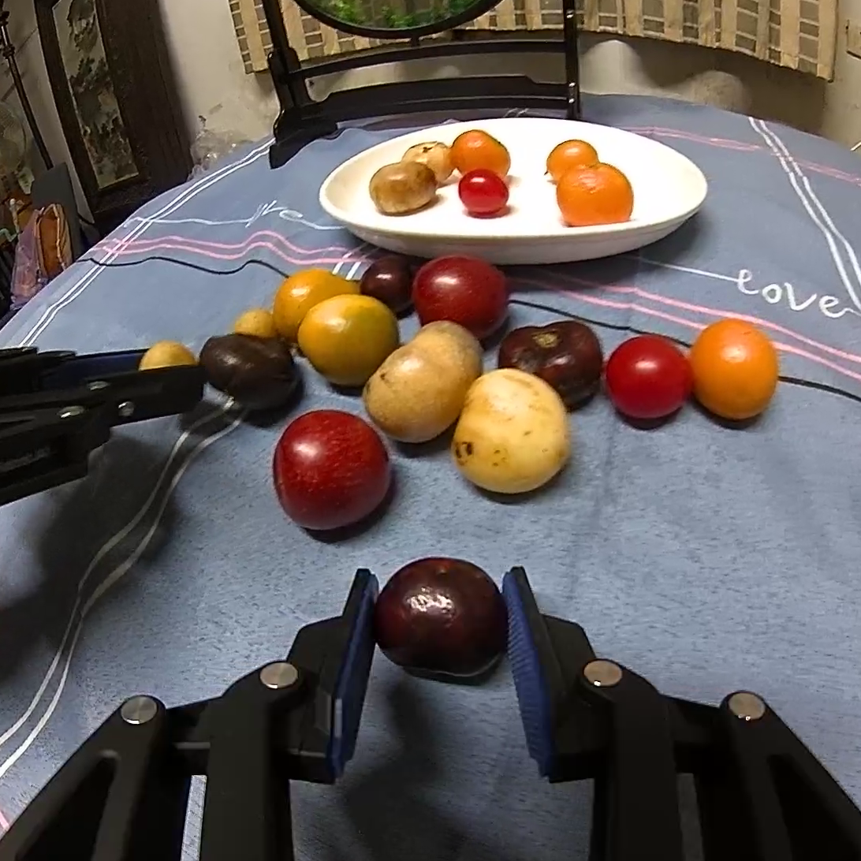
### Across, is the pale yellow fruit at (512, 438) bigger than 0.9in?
yep

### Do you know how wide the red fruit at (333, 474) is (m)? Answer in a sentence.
The red fruit at (333, 474) is roughly 0.036m across.

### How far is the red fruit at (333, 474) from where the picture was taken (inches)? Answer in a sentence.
Looking through the camera, the red fruit at (333, 474) is about 5.4in away.

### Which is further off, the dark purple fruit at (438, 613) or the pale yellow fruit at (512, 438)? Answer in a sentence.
Between the dark purple fruit at (438, 613) and the pale yellow fruit at (512, 438), the greater distance from the camera belongs to the pale yellow fruit.

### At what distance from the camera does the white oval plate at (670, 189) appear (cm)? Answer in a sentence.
In camera coordinates, the white oval plate at (670, 189) has a depth of 26.1cm.

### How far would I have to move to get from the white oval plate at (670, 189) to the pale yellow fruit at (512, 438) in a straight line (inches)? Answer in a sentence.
The white oval plate at (670, 189) and the pale yellow fruit at (512, 438) sit about 9.8in from each other.

